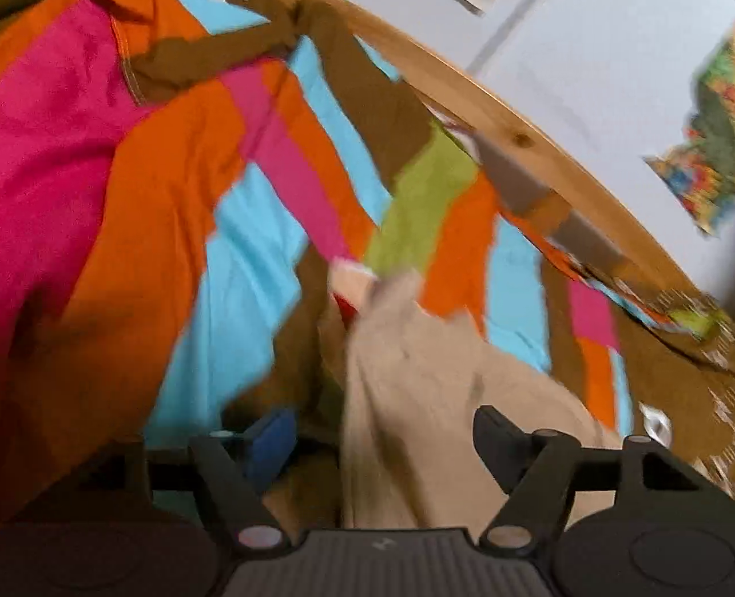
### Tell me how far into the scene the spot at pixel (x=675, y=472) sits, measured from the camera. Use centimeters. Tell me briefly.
The z-distance from the camera to the spot at pixel (x=675, y=472) is 6.8 cm.

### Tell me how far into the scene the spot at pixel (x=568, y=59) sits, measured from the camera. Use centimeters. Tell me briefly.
The z-distance from the camera to the spot at pixel (x=568, y=59) is 49.4 cm.

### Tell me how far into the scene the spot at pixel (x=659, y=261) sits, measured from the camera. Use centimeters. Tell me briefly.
The z-distance from the camera to the spot at pixel (x=659, y=261) is 58.5 cm.

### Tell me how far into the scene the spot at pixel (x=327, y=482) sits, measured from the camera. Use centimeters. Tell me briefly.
The z-distance from the camera to the spot at pixel (x=327, y=482) is 22.0 cm.

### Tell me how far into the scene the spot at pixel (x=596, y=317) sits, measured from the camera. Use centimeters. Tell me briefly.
The z-distance from the camera to the spot at pixel (x=596, y=317) is 54.3 cm.

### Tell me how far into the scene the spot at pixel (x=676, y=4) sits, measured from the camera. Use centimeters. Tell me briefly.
The z-distance from the camera to the spot at pixel (x=676, y=4) is 39.5 cm.

